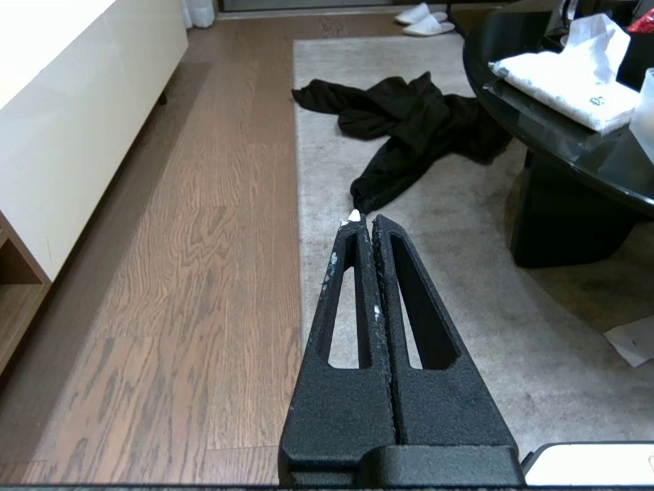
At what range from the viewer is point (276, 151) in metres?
1.296

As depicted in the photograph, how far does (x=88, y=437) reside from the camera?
0.732 meters

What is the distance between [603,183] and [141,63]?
3.770 feet

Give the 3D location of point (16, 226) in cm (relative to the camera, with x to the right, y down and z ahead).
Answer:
(-50.6, -3.0, 73.9)

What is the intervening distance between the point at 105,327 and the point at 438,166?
89.0 cm

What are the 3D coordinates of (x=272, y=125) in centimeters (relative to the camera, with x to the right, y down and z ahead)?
(-16.8, -37.1, 139.9)

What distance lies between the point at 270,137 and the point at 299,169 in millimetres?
186

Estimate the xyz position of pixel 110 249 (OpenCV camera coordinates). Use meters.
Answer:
(-0.495, 0.009, 1.038)

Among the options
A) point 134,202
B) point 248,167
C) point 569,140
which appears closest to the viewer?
point 569,140

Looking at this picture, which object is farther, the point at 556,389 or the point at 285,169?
the point at 285,169

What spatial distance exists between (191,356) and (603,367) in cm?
74.4

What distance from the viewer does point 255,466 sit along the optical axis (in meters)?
0.692

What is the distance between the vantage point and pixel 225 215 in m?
1.109

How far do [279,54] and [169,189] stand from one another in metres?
0.853

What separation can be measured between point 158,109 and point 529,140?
1.242 m

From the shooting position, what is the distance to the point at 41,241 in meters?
0.801

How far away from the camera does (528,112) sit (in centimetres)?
63.3

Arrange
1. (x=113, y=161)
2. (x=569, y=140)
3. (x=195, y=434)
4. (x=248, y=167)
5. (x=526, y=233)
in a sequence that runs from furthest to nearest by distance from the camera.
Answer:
(x=248, y=167) → (x=113, y=161) → (x=526, y=233) → (x=195, y=434) → (x=569, y=140)

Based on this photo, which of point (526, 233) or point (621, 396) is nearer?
point (621, 396)

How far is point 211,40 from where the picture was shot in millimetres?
1867

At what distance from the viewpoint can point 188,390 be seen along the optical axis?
30.96 inches

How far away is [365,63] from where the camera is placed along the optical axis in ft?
5.587

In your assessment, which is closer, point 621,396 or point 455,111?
point 621,396
